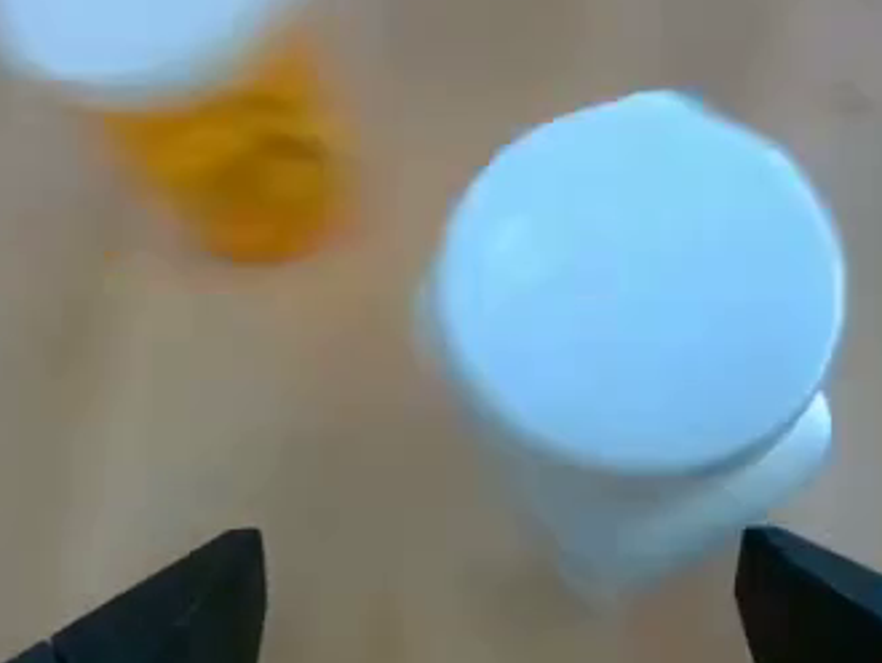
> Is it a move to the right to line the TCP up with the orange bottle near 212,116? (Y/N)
N
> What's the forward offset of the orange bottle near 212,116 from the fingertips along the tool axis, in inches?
1.8 inches
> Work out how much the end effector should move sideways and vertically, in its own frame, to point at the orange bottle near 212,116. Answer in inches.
left: 1.9 inches, up: 2.2 inches
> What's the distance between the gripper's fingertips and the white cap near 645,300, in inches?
1.5 inches
